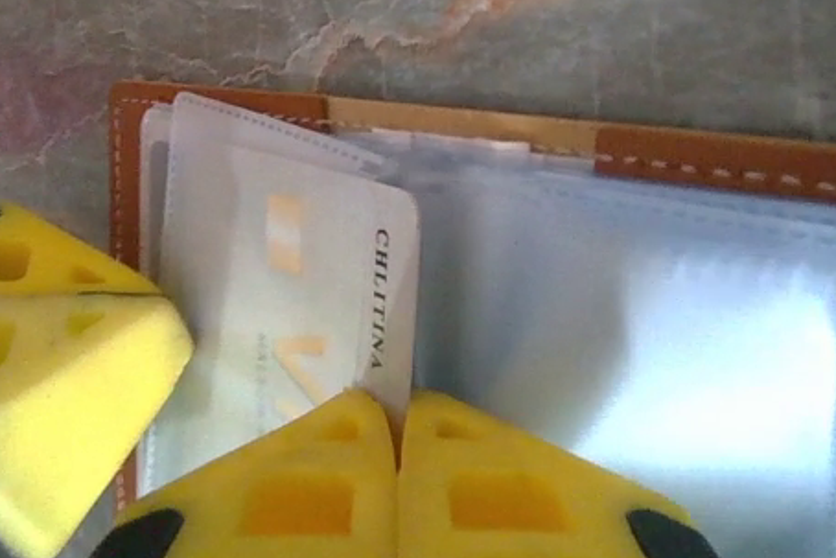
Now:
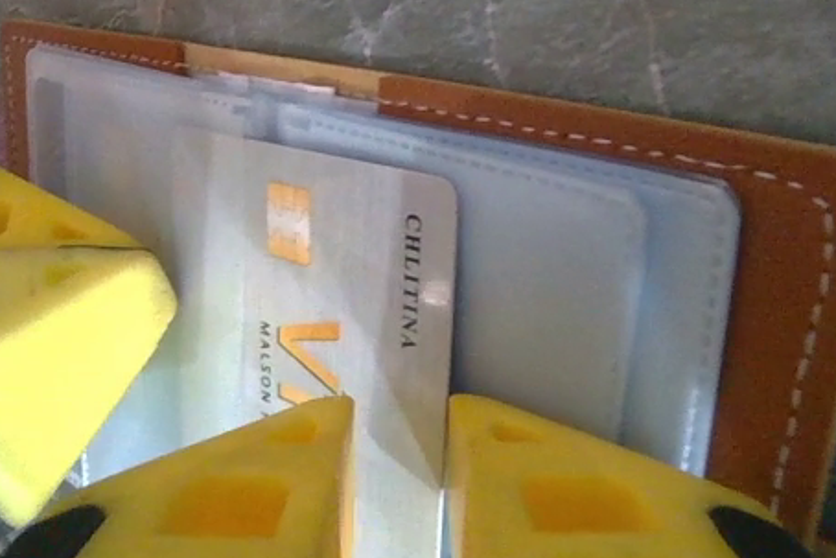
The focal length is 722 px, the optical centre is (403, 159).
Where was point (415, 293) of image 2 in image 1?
moved
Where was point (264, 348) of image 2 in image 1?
moved
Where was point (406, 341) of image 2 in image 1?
moved
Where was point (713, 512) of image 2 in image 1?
on the gripper
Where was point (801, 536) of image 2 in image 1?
on the gripper
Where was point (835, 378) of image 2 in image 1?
out of view
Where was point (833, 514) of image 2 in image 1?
out of view
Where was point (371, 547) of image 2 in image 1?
out of view
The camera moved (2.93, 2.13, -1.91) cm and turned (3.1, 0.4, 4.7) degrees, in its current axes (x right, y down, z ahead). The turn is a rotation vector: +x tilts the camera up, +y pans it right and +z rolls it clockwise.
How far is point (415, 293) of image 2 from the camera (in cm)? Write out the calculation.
Match in image 1: it moved, so can't triangulate
Estimated depth ≈ 9.3 cm
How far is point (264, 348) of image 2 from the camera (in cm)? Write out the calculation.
Match in image 1: it moved, so can't triangulate
Estimated depth ≈ 11.2 cm
